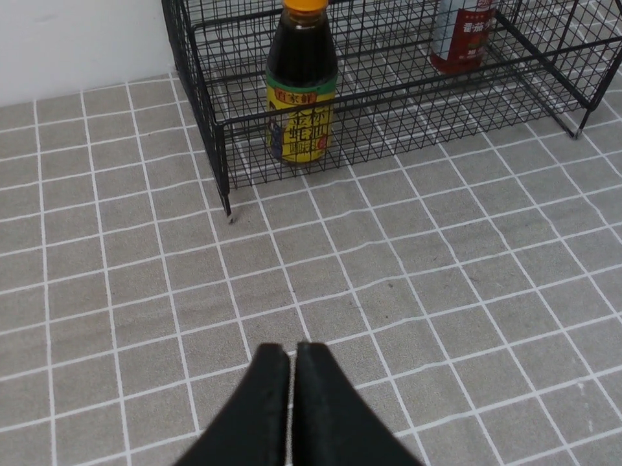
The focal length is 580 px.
- From where this photo was taken, how far away is pixel column 101, row 189? I need it in m.
- 0.542 m
- what is distance between pixel column 140, row 219 and pixel column 67, row 176
I need it in m.
- 0.095 m
- Tell me the distance from the camera to pixel column 258, row 424. I need it in m.
- 0.082 m
- I want to know how far pixel column 561, row 353 is from the camera. I need it in m.
- 0.453 m
- Please verify whether the lens is less than 0.4 m from pixel column 67, row 176. Write 1 for yes and 0 for no.
- 0
- Give me the range from the camera to pixel column 140, row 219. I need it in m.
- 0.521 m
